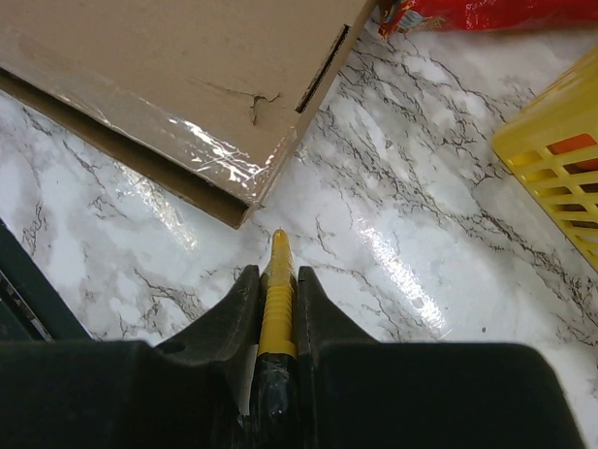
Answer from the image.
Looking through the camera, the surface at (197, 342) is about 0.08 metres away.
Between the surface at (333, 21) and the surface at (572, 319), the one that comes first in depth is the surface at (333, 21).
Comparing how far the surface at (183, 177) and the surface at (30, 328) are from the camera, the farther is the surface at (30, 328).
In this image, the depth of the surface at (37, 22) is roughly 0.22 metres.
